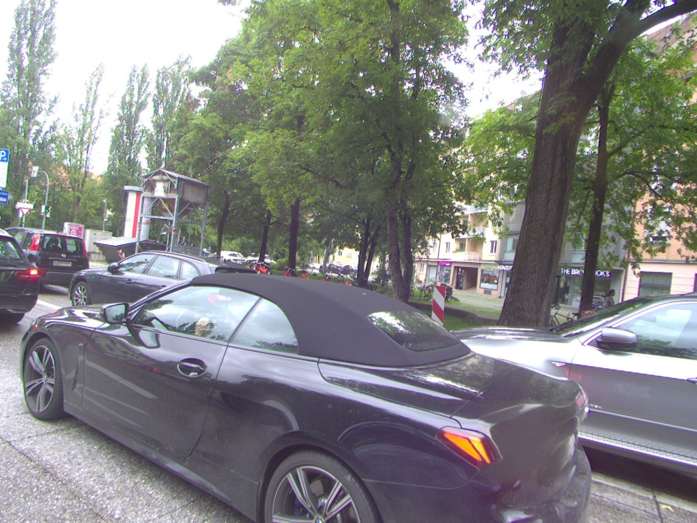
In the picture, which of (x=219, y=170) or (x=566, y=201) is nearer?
(x=566, y=201)

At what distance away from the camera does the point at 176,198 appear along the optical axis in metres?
18.4

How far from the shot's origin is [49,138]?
52829 millimetres

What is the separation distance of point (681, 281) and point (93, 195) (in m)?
64.6

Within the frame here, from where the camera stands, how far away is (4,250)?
249 inches

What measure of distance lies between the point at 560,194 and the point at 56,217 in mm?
65761

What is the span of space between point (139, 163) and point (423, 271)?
4845 cm

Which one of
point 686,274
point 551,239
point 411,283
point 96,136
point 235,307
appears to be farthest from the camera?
point 96,136

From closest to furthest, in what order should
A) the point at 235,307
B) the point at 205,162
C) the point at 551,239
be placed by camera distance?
the point at 235,307 < the point at 551,239 < the point at 205,162

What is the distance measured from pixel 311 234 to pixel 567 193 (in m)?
28.0

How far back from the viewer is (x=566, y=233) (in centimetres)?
976

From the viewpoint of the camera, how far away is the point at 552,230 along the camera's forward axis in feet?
31.1

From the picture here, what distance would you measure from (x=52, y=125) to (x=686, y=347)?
63.1 meters

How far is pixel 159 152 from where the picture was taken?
227ft

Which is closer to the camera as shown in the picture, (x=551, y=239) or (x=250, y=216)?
(x=551, y=239)

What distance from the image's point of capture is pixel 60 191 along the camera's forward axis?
5656cm

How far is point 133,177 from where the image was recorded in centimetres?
6301

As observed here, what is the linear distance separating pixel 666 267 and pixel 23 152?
62.9 m

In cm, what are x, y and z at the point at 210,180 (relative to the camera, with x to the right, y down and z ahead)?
(-713, -401, 2221)

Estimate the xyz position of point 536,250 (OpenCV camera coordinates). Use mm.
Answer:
(4171, -220, 9558)

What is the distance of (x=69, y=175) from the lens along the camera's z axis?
55.0 metres

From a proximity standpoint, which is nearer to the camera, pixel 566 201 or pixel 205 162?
pixel 566 201

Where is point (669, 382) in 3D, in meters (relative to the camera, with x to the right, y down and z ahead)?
(2.64, 0.95, 3.53)
